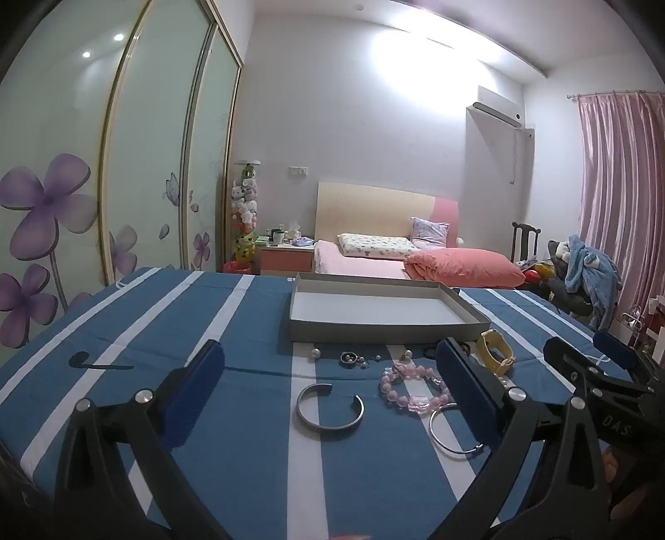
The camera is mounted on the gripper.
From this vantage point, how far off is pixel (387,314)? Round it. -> 44 cm
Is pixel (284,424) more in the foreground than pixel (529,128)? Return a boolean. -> True
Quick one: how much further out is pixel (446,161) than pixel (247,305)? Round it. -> 188 cm
